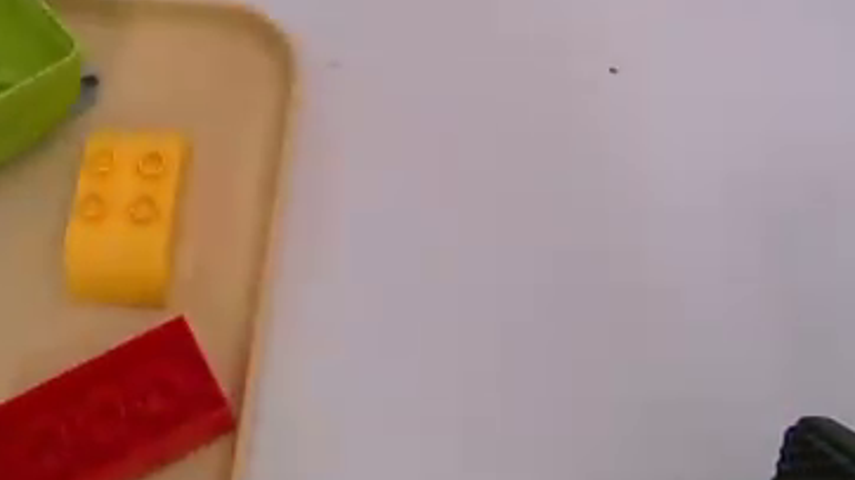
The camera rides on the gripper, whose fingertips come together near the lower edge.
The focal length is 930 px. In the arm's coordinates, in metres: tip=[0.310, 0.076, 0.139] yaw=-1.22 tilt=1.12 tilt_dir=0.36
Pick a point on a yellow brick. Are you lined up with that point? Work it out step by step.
Yellow brick: pixel (128, 213)
Where the gripper would land, going straight down: below the image
Gap right in the image ≈ -0.065 m
Gap up in the image ≈ 0.128 m
Image right, in the arm's axes = (cos(yaw), sin(yaw)) = (cos(-1.22), sin(-1.22)) = (0.344, -0.939)
Image up, in the arm's axes = (-sin(yaw), cos(yaw)) = (0.939, 0.344)
Move = gap right × image right + gap up × image up = -0.065 × (0.344, -0.939) + 0.128 × (0.939, 0.344) = (0.098, 0.105) m
Goal = tip + move = (0.310, 0.076) + (0.098, 0.105) = (0.408, 0.181) m
Distance to move = √(0.098² + 0.105²) = 0.144 m
Lined up (within 0.02 m)? 0.144 ≥ 0.02, so no
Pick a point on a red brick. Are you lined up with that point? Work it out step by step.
Red brick: pixel (105, 426)
Where the gripper would land, going straight down: below the image
Gap right in the image ≈ -0.064 m
Gap up in the image ≈ 0.062 m
Image right, in the arm's axes = (cos(yaw), sin(yaw)) = (cos(-1.22), sin(-1.22)) = (0.344, -0.939)
Image up, in the arm's axes = (-sin(yaw), cos(yaw)) = (0.939, 0.344)
Move = gap right × image right + gap up × image up = -0.064 × (0.344, -0.939) + 0.062 × (0.939, 0.344) = (0.036, 0.081) m
Goal = tip + move = (0.310, 0.076) + (0.036, 0.081) = (0.346, 0.157) m
Distance to move = √(0.036² + 0.081²) = 0.089 m
Lined up (within 0.02 m)? 0.089 ≥ 0.02, so no
